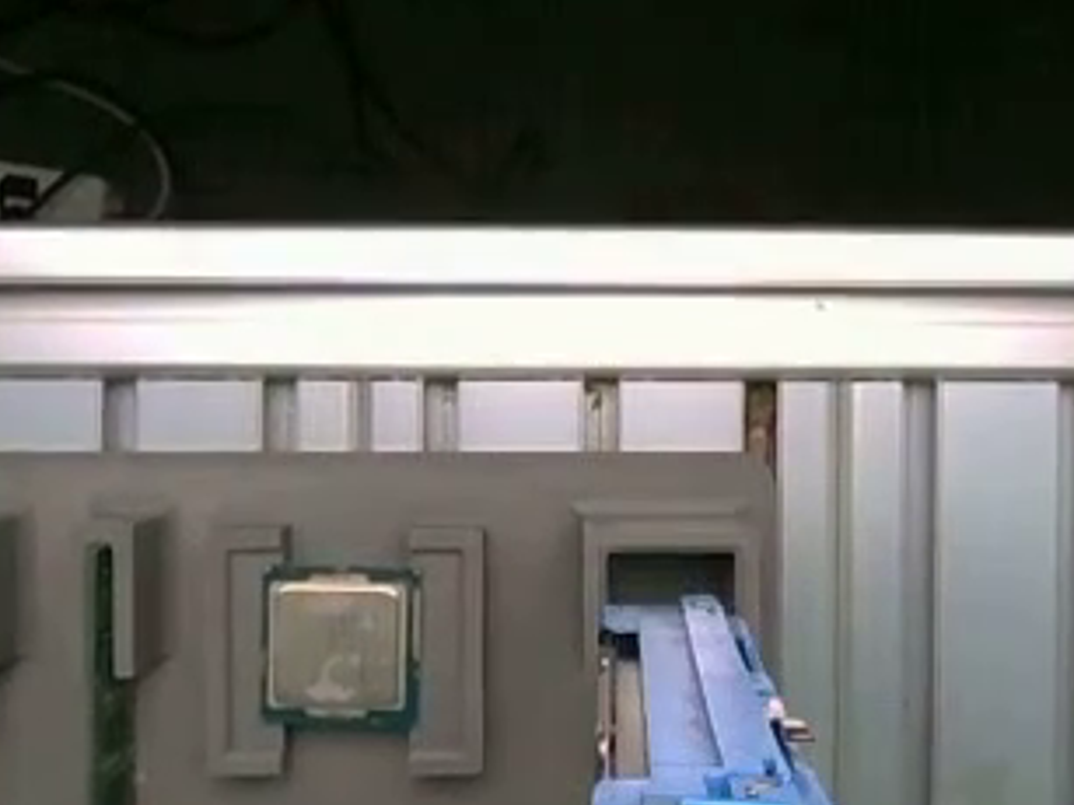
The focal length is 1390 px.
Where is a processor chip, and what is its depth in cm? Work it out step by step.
Pixel: (337, 624)
Edge pixels: (339, 572), (339, 722)
Size in pixels = 722 − 572 = 150 px
True size ≈ 3.6 cm
Distance from the camera = focal length × true size ÷ size in pixels = 1390 × 3.6 ÷ 150 = 33.4 cm
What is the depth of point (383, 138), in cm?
118.1
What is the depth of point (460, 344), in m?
0.346
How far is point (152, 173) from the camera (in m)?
1.177
